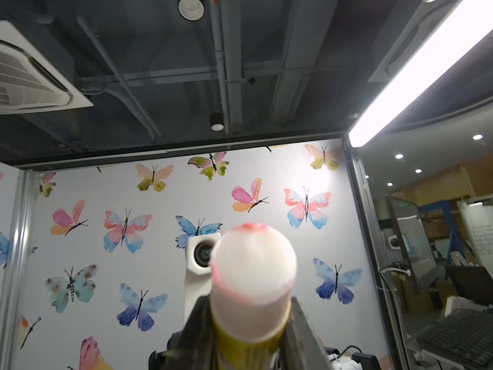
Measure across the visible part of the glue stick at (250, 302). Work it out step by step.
True size ≈ 2.2 cm
Endpoints: (209, 302), (290, 303)
Size in pixels = √((290 - 209)² + (303 - 302)²) = 81 px
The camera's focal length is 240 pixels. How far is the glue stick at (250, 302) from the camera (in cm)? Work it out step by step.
Depth = focal length × true size / size in pixels = 240 × 2.2 / 81 = 6.5 cm
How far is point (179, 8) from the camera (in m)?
1.411
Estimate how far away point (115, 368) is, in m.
0.623
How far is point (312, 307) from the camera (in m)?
0.673
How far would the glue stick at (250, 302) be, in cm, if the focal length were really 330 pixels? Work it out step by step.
Depth = focal length × true size / size in pixels = 330 × 2.2 / 81 = 9.0 cm
